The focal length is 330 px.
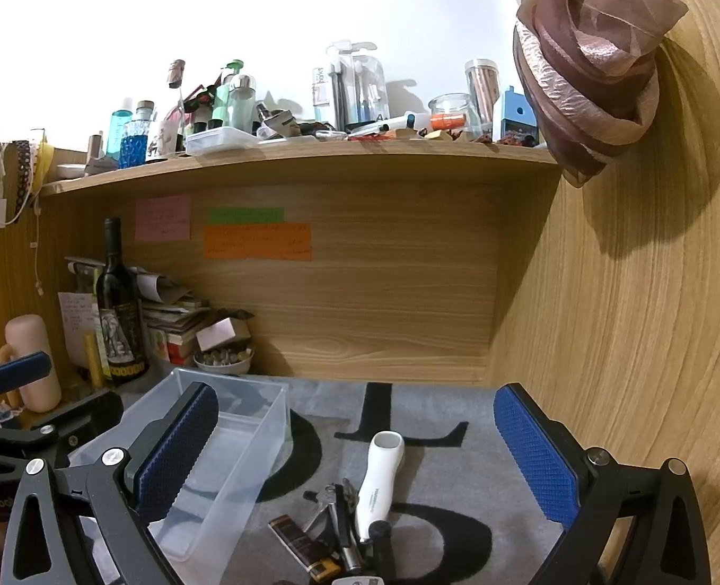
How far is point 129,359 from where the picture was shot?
16.20 inches

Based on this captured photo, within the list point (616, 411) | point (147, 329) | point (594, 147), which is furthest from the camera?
point (147, 329)

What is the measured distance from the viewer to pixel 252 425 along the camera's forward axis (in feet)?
1.26

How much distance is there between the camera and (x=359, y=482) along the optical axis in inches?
12.28

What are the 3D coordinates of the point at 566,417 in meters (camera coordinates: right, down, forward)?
(0.210, 0.126, 0.267)

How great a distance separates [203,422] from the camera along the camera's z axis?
0.295 feet

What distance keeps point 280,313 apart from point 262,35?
1.847 feet

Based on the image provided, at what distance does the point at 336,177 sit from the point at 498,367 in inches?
15.29

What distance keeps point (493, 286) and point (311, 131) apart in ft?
1.27

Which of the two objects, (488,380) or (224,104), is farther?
(488,380)

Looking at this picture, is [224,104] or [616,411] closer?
[616,411]

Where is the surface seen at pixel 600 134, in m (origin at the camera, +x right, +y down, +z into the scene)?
(0.134, -0.088, 0.129)

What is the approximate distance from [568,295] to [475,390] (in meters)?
0.22

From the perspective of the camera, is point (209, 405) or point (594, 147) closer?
point (209, 405)

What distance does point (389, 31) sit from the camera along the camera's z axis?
1.542ft

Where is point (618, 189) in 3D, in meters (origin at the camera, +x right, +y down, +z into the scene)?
(0.214, -0.085, 0.198)

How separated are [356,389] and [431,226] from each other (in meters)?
0.29

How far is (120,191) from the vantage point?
42.3 centimetres

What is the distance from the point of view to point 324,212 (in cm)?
53.1

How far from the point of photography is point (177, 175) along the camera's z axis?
1.153 ft

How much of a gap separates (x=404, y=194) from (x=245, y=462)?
17.45 inches

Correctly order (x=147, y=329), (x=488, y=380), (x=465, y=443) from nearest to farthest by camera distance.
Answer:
(x=465, y=443), (x=147, y=329), (x=488, y=380)

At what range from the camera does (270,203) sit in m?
0.54
